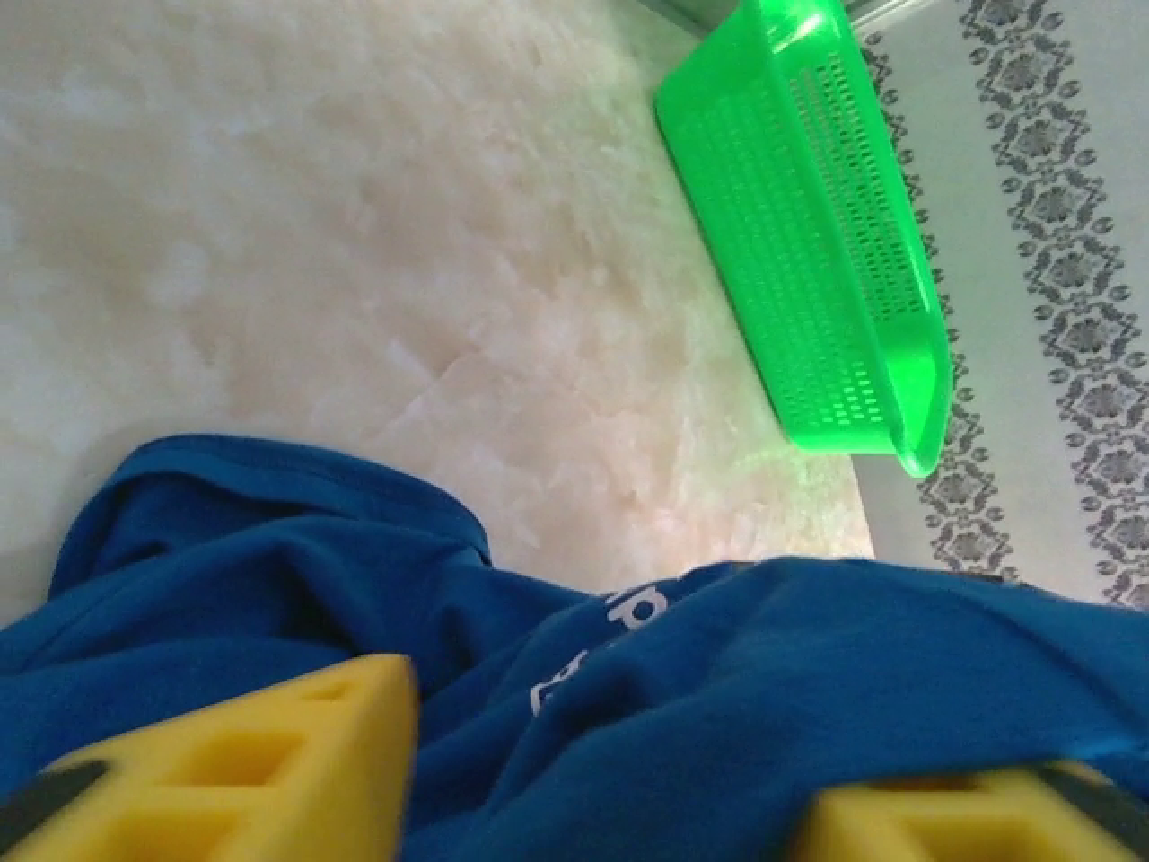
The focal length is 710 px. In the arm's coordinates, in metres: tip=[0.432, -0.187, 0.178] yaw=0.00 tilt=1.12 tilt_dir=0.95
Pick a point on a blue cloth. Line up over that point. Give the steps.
Blue cloth: pixel (218, 561)
Where the gripper would land: (568, 694)
Offset right in the image ≈ 0.009 m (measured in the arm's xy plane; from this camera angle, the point appears left of the landing spot)
Offset up in the image ≈ 0.034 m
Image right, in the arm's axes = (cos(yaw), sin(yaw)) = (cos(0.00), sin(0.00)) = (1.000, 0.000)
Image up, in the arm's axes = (-sin(yaw), cos(yaw)) = (0.000, 1.000)
Move = offset right × image right + offset up × image up = 0.009 × (1.000, 0.000) + 0.034 × (0.000, 1.000) = (0.009, 0.034) m
Target = tip + move = (0.432, -0.187) + (0.009, 0.034) = (0.441, -0.153) m
Length of the move = √(0.009² + 0.034²) = 0.035 m
Lined up already (within 0.02 m)? 0.035 ≥ 0.02, so no
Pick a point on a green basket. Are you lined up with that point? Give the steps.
Green basket: pixel (776, 135)
Where the gripper would land: (568, 694)
Offset right in the image ≈ 0.267 m
Offset up in the image ≈ 0.329 m
Image right, in the arm's axes = (cos(yaw), sin(yaw)) = (cos(0.00), sin(0.00)) = (1.000, 0.000)
Image up, in the arm's axes = (-sin(yaw), cos(yaw)) = (0.000, 1.000)
Move = offset right × image right + offset up × image up = 0.267 × (1.000, 0.000) + 0.329 × (0.000, 1.000) = (0.267, 0.329) m
Target = tip + move = (0.432, -0.187) + (0.267, 0.329) = (0.699, 0.142) m
Length of the move = √(0.267² + 0.329²) = 0.424 m
Lined up (within 0.02 m)? 0.424 ≥ 0.02, so no
